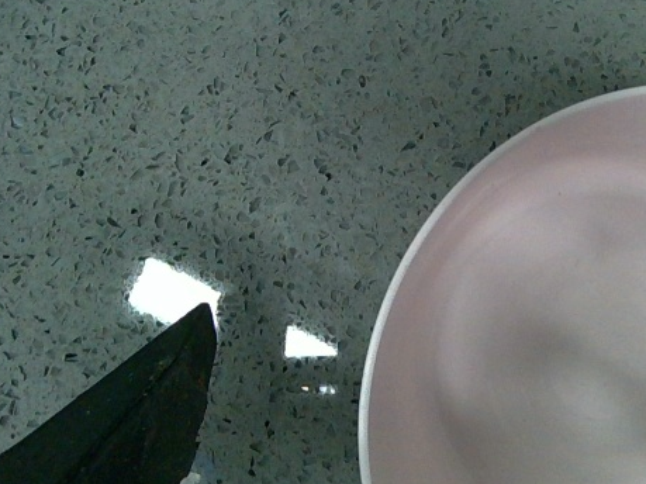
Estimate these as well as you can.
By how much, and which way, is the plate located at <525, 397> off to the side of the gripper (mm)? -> right by 26 mm
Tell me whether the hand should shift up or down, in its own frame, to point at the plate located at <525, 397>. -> down
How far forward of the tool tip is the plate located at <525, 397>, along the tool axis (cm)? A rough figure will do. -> around 2 cm
